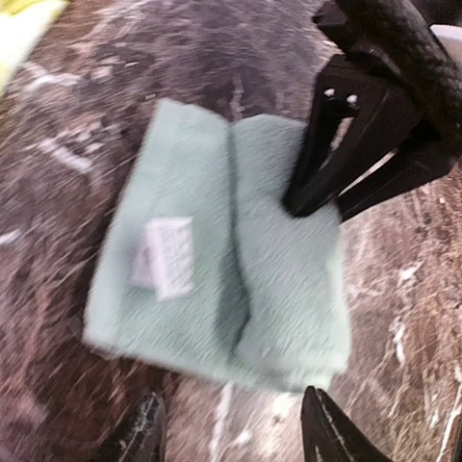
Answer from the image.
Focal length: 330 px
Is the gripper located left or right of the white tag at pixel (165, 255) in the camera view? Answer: Right.
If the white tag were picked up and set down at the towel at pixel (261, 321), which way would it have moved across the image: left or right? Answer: Right.
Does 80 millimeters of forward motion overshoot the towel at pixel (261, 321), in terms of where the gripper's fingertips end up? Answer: Yes.
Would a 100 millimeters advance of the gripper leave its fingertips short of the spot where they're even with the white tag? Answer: No.
